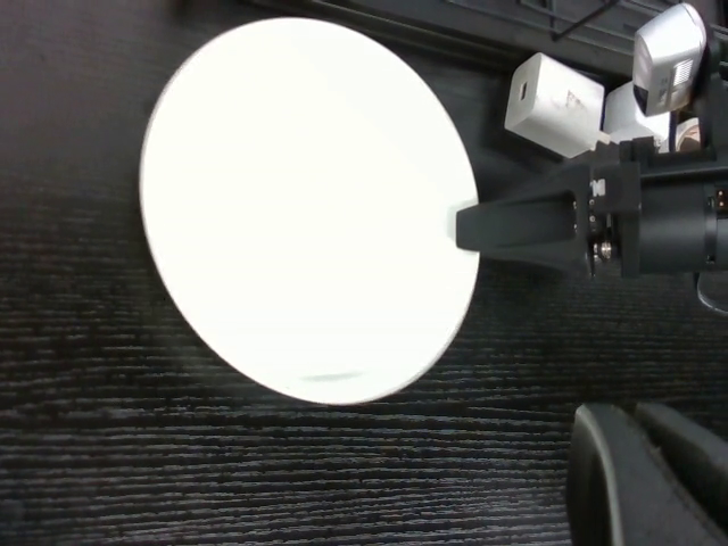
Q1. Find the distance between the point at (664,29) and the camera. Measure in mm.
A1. 320

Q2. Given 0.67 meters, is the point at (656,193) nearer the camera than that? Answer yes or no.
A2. Yes

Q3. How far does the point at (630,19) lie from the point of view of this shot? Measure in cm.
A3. 51.4

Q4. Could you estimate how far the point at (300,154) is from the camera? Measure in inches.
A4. 14.5

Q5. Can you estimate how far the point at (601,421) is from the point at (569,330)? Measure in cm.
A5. 35.8

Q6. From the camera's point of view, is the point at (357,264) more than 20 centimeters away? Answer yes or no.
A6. Yes

